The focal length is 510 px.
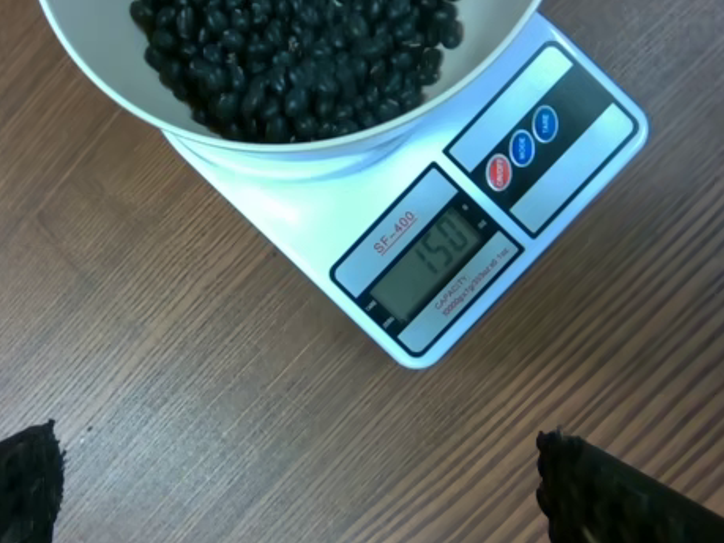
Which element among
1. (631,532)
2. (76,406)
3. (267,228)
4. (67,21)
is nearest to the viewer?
(631,532)

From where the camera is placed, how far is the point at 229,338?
0.244 m

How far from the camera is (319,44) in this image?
19.5 cm

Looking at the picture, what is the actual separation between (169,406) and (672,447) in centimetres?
23.4

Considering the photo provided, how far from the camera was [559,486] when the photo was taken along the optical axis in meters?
0.098

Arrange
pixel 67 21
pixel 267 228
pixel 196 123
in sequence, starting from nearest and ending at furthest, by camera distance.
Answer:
pixel 67 21 → pixel 196 123 → pixel 267 228

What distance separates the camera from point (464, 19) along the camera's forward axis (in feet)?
0.673

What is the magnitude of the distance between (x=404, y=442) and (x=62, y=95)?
0.246 m

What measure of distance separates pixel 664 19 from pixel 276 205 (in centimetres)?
20.2

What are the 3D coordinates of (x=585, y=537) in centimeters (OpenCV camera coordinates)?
(3.7, 4.4, 8.8)

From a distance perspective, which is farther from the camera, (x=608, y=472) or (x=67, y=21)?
(x=67, y=21)

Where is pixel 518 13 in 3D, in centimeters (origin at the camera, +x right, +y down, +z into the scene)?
(4.5, -7.5, 15.4)

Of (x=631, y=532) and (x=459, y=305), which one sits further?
(x=459, y=305)

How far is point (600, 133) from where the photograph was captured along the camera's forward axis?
0.232 meters

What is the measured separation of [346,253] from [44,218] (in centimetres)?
15.9

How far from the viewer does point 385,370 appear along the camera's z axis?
0.244 m

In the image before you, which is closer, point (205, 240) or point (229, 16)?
point (229, 16)

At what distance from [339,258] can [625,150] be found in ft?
0.433

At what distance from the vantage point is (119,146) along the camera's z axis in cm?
25.0

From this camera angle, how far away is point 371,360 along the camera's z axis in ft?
0.800

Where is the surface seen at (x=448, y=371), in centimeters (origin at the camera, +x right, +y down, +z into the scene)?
(4.0, 4.7, 24.4)

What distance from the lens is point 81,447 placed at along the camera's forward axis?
24.1cm

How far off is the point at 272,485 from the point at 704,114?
0.266 meters
